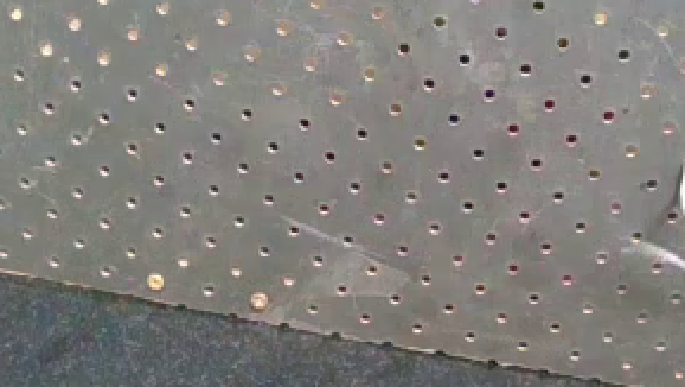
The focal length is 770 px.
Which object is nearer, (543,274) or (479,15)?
(479,15)

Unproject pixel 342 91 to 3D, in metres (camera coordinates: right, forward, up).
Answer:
(0.001, 0.337, 0.043)

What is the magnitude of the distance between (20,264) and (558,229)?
0.26 m

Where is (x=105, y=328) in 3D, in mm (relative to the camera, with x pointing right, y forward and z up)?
(-110, 368, -64)

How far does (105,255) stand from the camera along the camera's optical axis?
386 millimetres

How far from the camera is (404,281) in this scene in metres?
0.36

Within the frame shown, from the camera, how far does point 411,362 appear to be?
36.4 centimetres

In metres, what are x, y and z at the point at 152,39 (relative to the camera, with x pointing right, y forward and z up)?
(-0.080, 0.344, 0.065)

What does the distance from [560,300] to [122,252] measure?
212mm

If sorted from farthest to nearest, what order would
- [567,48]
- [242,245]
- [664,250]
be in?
[242,245]
[664,250]
[567,48]

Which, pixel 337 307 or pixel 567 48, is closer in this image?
pixel 567 48

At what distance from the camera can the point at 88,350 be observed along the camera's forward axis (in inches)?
13.88

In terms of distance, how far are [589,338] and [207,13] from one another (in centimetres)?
22.8

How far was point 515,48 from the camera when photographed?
0.32m

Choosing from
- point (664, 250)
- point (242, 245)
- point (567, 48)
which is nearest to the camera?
point (567, 48)

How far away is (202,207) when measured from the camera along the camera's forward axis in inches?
14.49

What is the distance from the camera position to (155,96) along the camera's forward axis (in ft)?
1.16

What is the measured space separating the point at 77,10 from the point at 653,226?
0.27 m

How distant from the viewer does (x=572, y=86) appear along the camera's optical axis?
0.32m

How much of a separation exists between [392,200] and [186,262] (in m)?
0.11

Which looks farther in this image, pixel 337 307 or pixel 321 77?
pixel 337 307

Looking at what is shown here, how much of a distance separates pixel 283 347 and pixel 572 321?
5.45 inches

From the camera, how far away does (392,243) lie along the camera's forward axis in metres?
0.36
